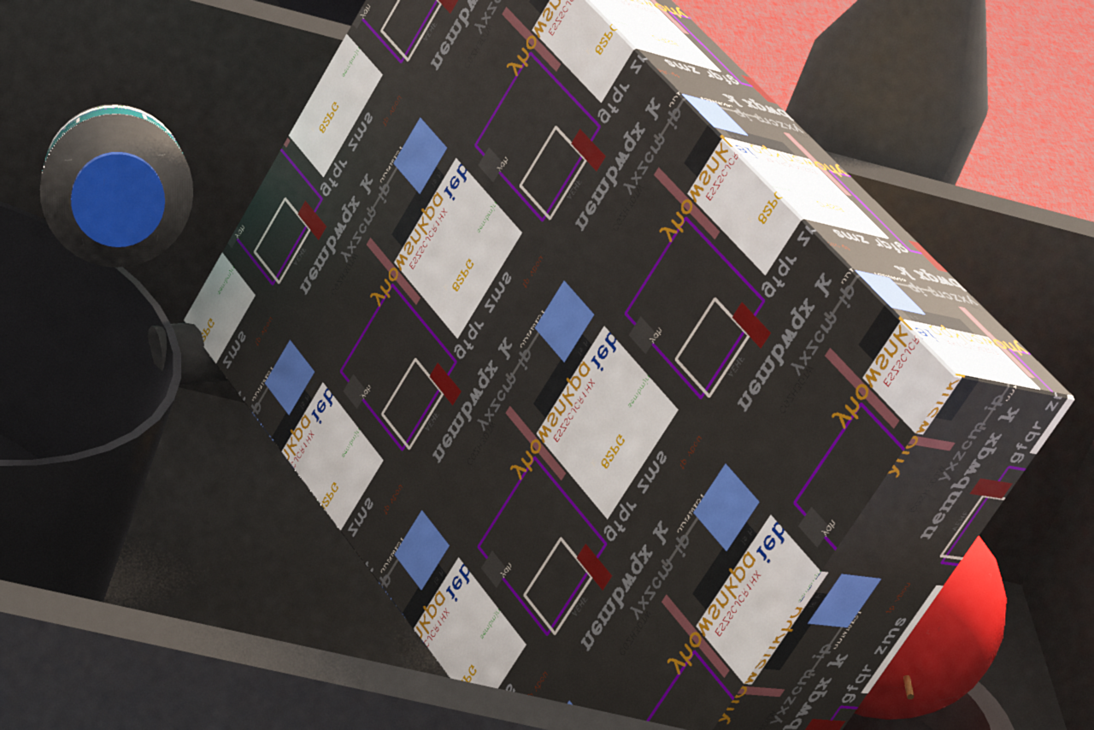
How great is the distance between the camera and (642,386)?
0.966 meters

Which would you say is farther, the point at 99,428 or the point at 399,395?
the point at 99,428

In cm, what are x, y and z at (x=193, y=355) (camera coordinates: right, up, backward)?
(-12.5, 0.3, -111.8)

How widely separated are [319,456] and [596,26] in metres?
0.180

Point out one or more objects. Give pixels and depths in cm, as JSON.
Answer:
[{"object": "bottle", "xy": [115, 186], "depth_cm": 102.1}]

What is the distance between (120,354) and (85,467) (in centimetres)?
11.1

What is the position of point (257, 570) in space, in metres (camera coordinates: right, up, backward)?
(-0.108, -0.077, -1.181)

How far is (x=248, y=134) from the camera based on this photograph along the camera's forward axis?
1.206 m

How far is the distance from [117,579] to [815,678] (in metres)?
0.314

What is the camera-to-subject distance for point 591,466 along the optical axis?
3.208ft

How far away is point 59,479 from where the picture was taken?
1037 millimetres

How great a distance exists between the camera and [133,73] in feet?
3.901

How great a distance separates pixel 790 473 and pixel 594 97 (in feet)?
0.490

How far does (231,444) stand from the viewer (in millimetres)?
1244

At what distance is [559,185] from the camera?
1003 mm

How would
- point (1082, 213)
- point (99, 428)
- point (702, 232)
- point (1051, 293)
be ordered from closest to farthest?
point (702, 232) < point (99, 428) < point (1051, 293) < point (1082, 213)

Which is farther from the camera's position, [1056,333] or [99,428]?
[1056,333]

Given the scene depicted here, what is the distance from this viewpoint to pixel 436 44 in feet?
3.452
